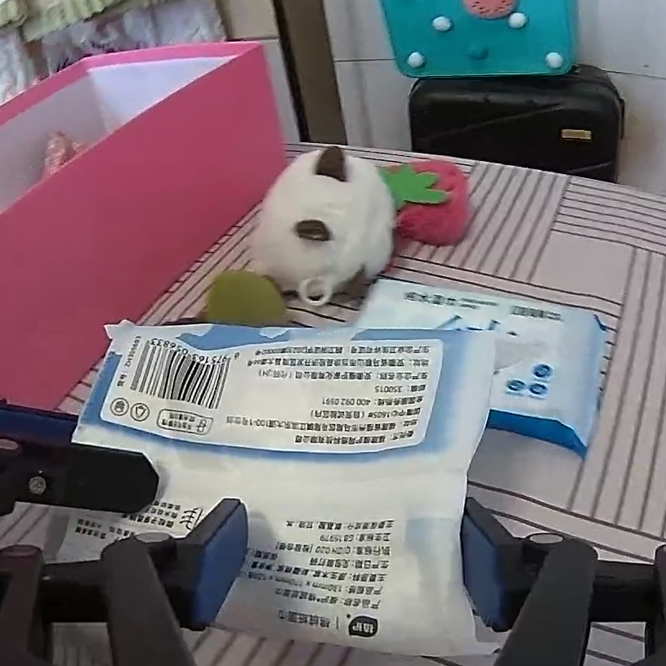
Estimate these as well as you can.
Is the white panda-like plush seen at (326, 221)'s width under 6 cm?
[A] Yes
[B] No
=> B
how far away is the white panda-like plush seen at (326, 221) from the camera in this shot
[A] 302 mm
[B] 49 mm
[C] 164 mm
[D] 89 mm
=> A
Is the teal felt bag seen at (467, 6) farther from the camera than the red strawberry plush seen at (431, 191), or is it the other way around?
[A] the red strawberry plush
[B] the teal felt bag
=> B
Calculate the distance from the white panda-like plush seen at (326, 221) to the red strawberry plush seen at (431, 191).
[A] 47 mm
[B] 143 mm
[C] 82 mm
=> C
